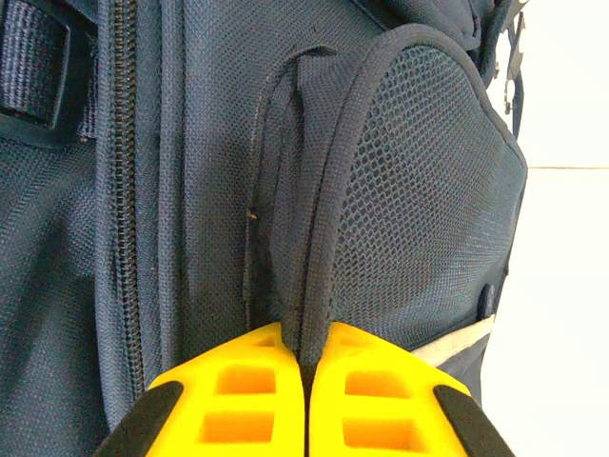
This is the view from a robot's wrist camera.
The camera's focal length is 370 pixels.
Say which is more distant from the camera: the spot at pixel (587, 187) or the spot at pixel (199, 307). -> the spot at pixel (587, 187)
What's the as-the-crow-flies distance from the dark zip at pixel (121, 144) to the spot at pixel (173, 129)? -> 0.5 in
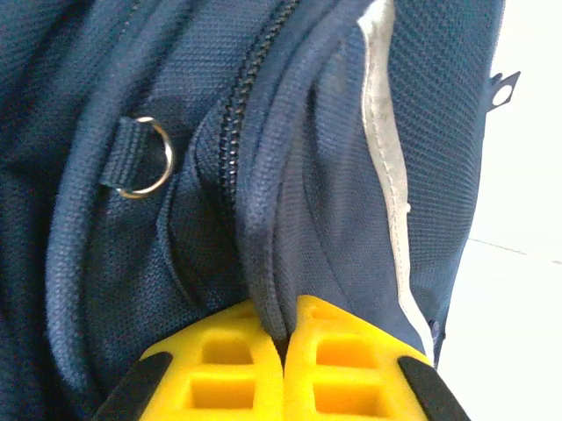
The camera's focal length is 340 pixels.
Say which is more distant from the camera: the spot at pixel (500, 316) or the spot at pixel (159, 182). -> the spot at pixel (500, 316)
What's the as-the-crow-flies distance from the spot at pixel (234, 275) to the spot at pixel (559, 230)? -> 27.9 in
